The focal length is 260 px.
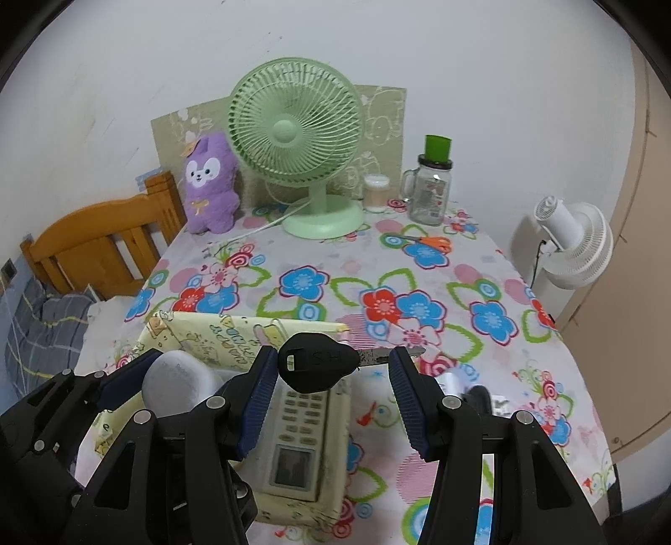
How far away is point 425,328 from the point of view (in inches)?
12.43

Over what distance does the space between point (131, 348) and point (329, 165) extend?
1.353ft

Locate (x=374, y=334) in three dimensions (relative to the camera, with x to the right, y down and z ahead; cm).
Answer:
(5.1, 5.9, 31.3)

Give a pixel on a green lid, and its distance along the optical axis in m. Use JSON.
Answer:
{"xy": [438, 149], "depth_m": 0.404}

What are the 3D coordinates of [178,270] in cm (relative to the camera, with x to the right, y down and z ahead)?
(-29.2, -3.2, 42.4)

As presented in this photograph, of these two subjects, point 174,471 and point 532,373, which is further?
point 532,373

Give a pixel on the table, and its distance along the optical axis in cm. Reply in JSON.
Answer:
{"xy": [378, 268], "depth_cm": 40.6}

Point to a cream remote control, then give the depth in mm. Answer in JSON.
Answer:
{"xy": [300, 436], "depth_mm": 197}

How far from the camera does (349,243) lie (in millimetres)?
459

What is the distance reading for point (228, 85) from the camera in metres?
0.391

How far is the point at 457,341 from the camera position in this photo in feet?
0.974

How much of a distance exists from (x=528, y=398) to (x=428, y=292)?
21.1 cm

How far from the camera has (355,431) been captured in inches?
8.86

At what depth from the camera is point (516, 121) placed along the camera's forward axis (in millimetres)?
445

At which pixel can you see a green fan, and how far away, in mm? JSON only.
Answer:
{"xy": [294, 126], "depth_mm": 300}

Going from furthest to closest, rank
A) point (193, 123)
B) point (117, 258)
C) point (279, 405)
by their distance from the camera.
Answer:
point (117, 258)
point (193, 123)
point (279, 405)

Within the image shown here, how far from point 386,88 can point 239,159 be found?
35.1cm

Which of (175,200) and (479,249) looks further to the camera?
(175,200)

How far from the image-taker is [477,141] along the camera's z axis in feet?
1.648

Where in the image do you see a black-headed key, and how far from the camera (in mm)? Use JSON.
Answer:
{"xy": [323, 363], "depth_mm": 117}

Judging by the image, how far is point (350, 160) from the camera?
35.9cm

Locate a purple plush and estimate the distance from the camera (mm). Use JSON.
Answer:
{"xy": [210, 180], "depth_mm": 452}

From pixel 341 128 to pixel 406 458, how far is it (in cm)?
40.5
